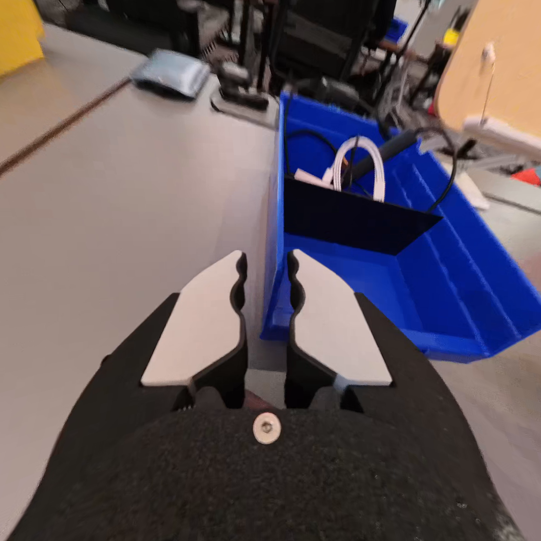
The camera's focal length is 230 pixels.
Seen from the camera, the pouch seen at (x=172, y=73) lies at a depth of 44 cm.
In camera coordinates, the table seen at (x=132, y=204) has a depth of 26 cm.
Comparing the bin seen at (x=456, y=292) with point (x=240, y=276), the nearer to the camera is point (x=240, y=276).
The distance from the camera to the divider seen at (x=351, y=222) comes out to 27 cm.
